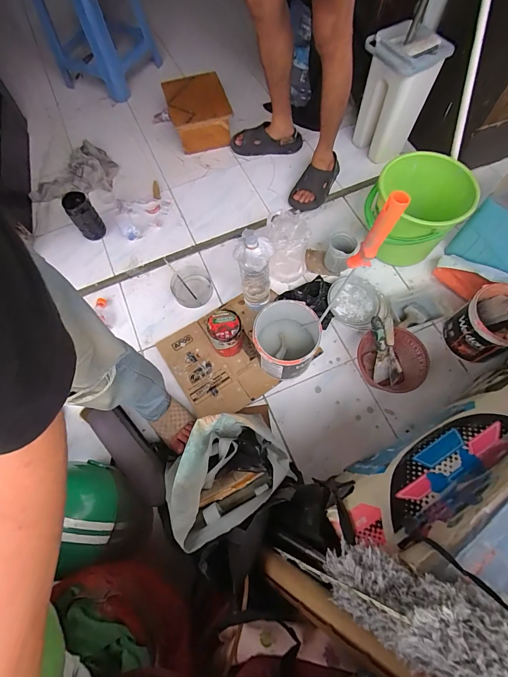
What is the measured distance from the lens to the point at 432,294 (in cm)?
111.5

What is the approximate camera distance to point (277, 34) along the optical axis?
1.037m

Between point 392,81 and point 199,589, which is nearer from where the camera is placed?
point 199,589

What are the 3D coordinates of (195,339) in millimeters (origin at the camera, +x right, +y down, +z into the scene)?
(-189, 4, 1057)

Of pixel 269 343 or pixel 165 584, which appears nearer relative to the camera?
pixel 165 584

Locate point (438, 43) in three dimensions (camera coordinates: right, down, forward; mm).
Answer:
(608, -970, 1083)

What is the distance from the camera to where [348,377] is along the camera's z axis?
1.021 metres

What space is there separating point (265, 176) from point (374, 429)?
1048 mm

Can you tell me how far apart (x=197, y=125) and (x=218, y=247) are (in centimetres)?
48.2

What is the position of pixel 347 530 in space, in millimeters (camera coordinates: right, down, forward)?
(159, 326, 558)

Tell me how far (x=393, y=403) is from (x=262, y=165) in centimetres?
106.0

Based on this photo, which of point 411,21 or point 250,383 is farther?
point 411,21

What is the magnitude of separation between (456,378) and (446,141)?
99.1 cm

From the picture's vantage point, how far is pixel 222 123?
129.5 centimetres

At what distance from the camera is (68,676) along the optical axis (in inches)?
20.22

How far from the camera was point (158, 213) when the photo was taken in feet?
4.067

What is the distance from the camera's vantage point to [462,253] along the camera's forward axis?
1.139m

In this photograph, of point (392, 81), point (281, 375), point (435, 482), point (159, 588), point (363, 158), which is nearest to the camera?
point (435, 482)

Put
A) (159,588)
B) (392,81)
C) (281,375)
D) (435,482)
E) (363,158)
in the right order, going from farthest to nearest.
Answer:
1. (363,158)
2. (392,81)
3. (281,375)
4. (159,588)
5. (435,482)

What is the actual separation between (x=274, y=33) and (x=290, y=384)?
3.625ft

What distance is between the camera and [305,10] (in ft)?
3.862

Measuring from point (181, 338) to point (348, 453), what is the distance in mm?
608

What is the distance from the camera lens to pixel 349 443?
0.930 metres
